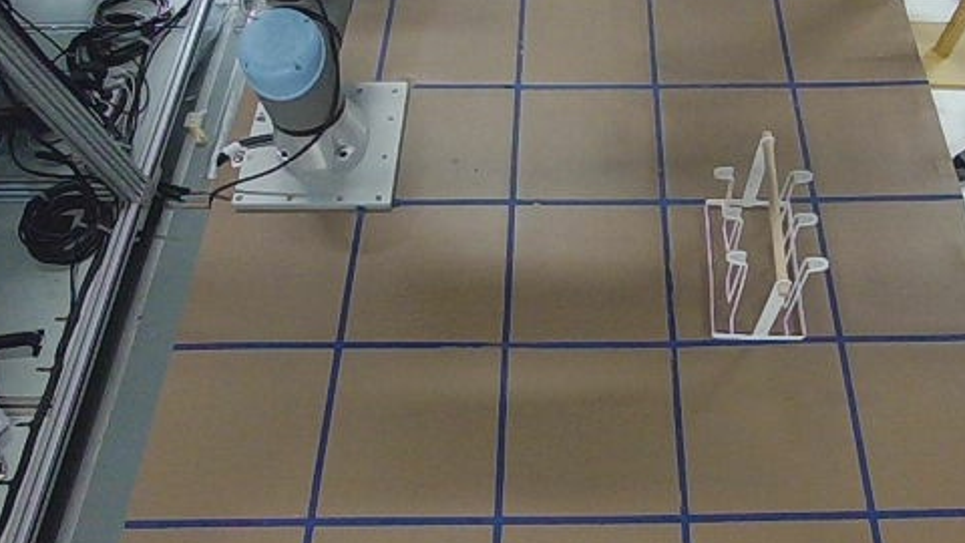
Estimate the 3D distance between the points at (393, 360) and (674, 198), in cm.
49.6
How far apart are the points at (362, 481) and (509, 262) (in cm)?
36.8
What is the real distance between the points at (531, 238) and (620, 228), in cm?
13.8
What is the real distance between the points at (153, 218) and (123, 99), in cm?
37.8
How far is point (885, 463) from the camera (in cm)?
97.6
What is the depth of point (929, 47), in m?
1.42
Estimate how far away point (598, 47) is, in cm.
134.3
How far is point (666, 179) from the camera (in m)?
1.20
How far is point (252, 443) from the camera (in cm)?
99.7
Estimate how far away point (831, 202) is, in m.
1.18
